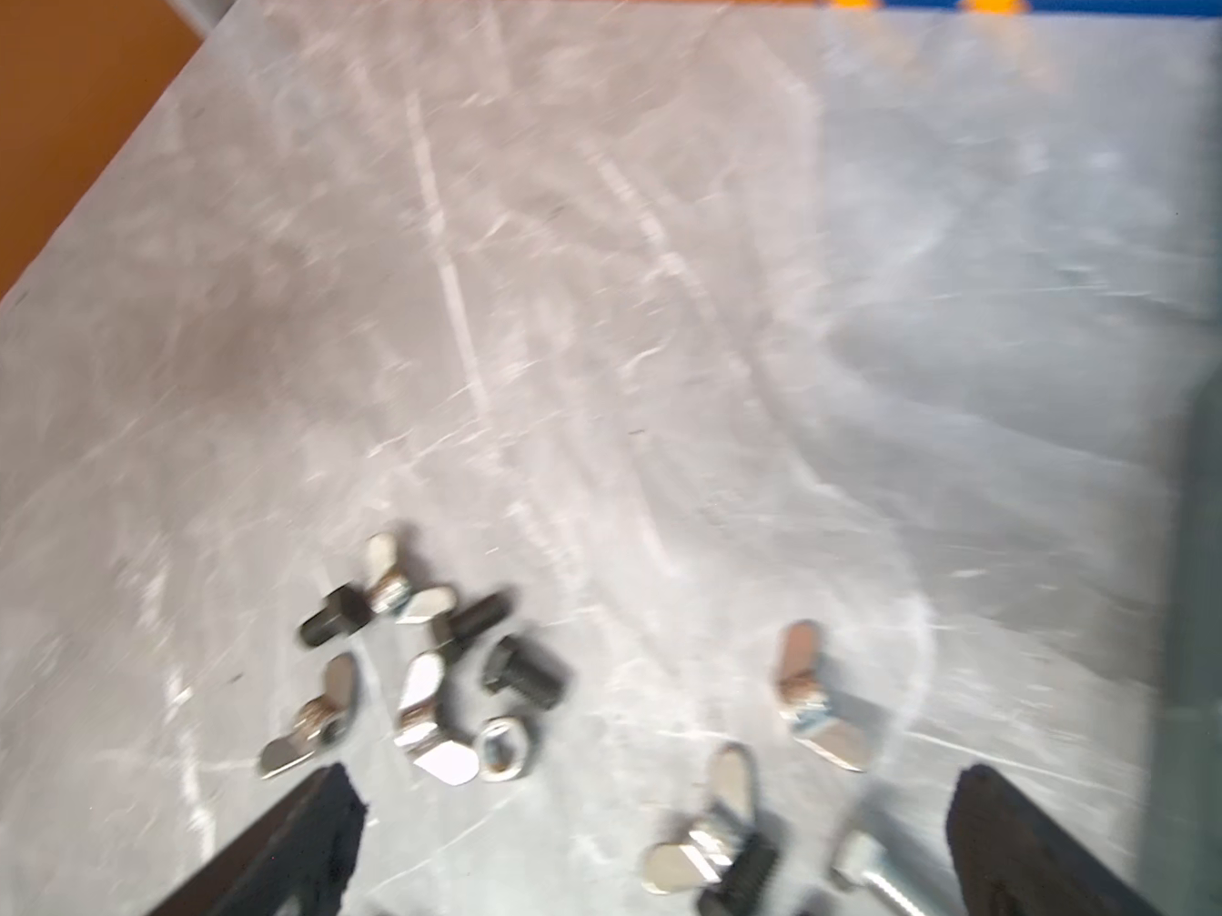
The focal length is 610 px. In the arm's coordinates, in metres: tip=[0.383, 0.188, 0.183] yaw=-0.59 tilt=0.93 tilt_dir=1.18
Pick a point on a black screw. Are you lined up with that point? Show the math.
Black screw: at (728, 902)
Where the gripper would land, going straight down: (754, 769)
Offset right in the image ≈ -0.011 m
Offset up in the image ≈ -0.040 m
Image right, in the arm's axes = (cos(yaw), sin(yaw)) = (cos(-0.59), sin(-0.59)) = (0.831, -0.556)
Image up, in the arm's axes = (-sin(yaw), cos(yaw)) = (0.556, 0.831)
Move = offset right × image right + offset up × image up = -0.011 × (0.831, -0.556) + (-0.040) × (0.556, 0.831) = (-0.031, -0.027) m
Target = tip + move = (0.383, 0.188) + (-0.031, -0.027) = (0.352, 0.161) m
Distance to move = √((-0.031)² + (-0.027)²) = 0.041 m
Lined up (within 0.02 m)? 0.041 ≥ 0.02, so no
